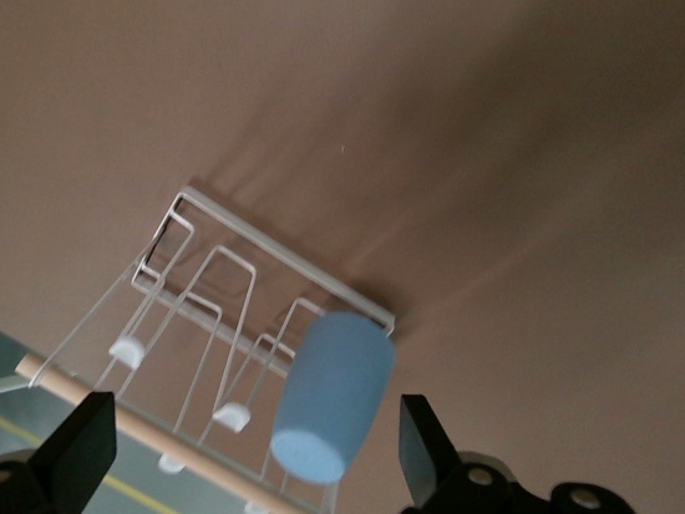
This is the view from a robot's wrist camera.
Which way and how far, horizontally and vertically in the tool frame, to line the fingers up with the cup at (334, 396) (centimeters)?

Right by 4.1 centimeters, then down by 7.4 centimeters

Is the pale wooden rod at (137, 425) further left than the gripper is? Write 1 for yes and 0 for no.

1

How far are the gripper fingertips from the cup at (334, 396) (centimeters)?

About 18.4 centimeters

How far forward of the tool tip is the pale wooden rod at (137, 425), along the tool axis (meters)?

About 0.150 meters

